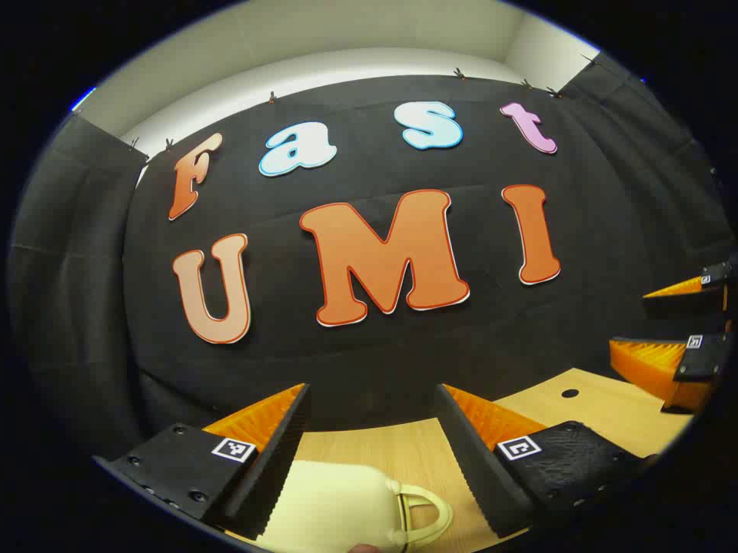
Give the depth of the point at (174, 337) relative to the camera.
about 63.8 centimetres
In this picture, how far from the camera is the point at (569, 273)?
about 66.1 centimetres
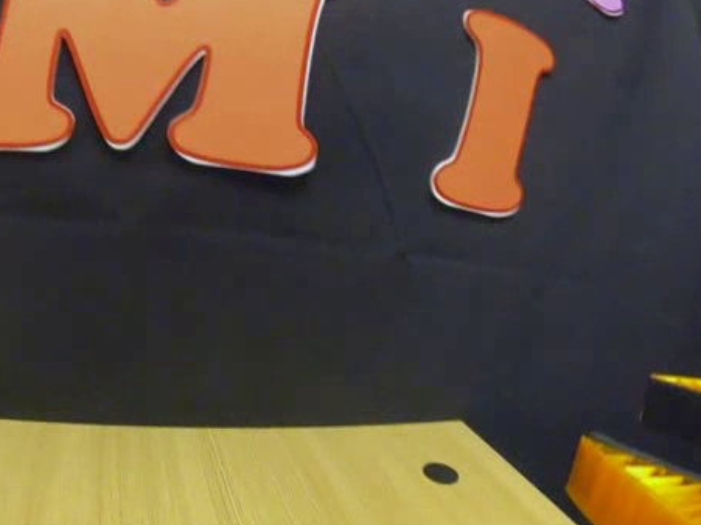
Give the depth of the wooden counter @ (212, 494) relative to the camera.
about 52.1 centimetres
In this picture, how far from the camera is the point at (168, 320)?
about 53.3 centimetres
